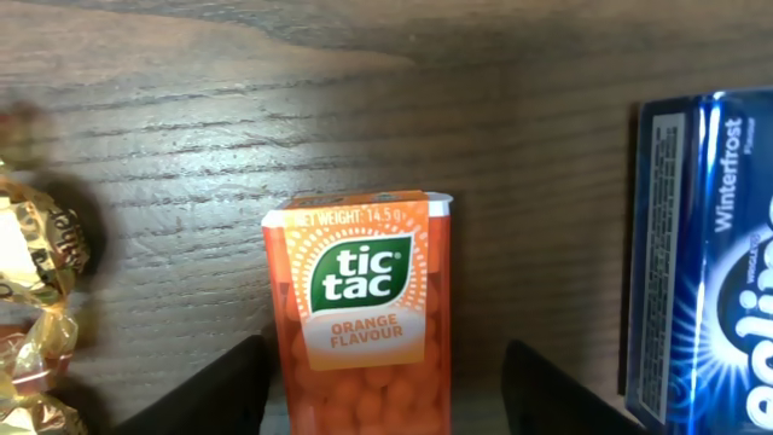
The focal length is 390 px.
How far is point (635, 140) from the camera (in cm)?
9.8
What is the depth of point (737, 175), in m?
0.073
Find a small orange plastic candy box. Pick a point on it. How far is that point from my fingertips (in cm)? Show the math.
Where the fingertips would meet: at (379, 363), depth ≈ 9.6 cm
Small orange plastic candy box: at (355, 247), depth ≈ 7.7 cm
Ahead = object depth − fingertip depth = 7.7 − 9.6 = -1.9 cm
Right of the fingertips ≈ -0.5 cm
Down from the fingertips ≈ -3.0 cm
Straight-line distance = √(ahead² + right² + down²) = √((-1.9)² + (-0.5)² + (-3.0)²) = 3.6 cm
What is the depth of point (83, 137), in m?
0.089
